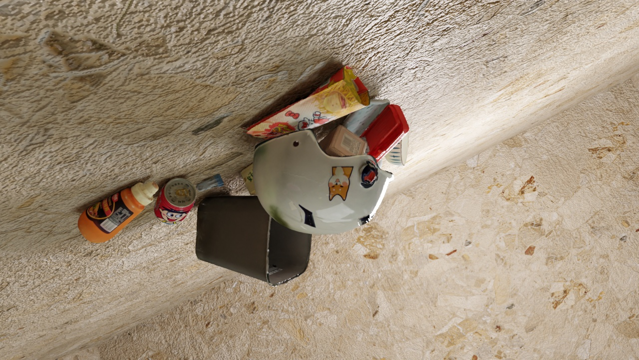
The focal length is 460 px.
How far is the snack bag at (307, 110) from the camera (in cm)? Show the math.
Opposite edges: (250, 135), (353, 70)
Real size ≈ 20.8 cm
Apparent size = sqrt((353 - 250)^2 + (135 - 70)^2) = 122 px
Depth = focal length * real size / apparent size = 460 * 20.8 / 122 = 78.4 cm
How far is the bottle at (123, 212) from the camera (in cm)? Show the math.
Opposite edges: (80, 233), (158, 186)
Real size ≈ 15.9 cm
Apparent size = sqrt((158 - 80)^2 + (233 - 186)^2) = 91 px
Depth = focal length * real size / apparent size = 460 * 15.9 / 91 = 80.4 cm
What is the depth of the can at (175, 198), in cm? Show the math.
Opposite edges: (185, 178), (166, 223)
Real size ≈ 9.3 cm
Apparent size = sqrt((185 - 166)^2 + (223 - 178)^2) = 49 px
Depth = focal length * real size / apparent size = 460 * 9.3 / 49 = 87.3 cm
